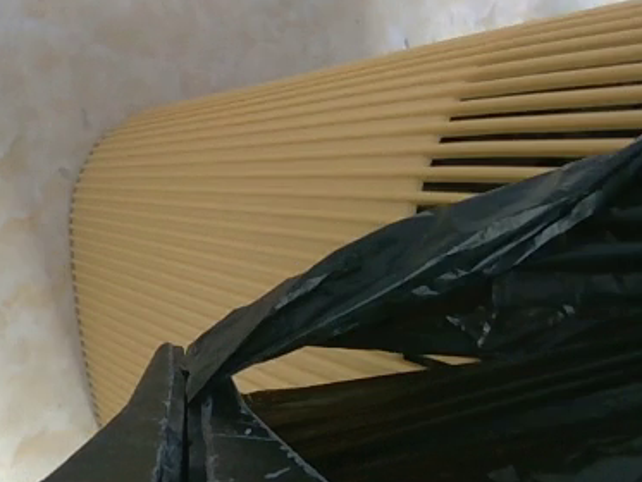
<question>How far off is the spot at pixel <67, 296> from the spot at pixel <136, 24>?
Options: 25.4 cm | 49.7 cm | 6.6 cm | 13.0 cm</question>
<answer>13.0 cm</answer>
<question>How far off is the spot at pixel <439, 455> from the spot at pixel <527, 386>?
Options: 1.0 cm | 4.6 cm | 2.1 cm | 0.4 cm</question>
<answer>2.1 cm</answer>
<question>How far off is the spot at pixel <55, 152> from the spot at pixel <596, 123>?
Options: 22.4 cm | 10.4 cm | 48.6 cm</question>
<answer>22.4 cm</answer>
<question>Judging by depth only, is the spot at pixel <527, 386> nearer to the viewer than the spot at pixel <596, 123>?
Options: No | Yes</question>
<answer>Yes</answer>
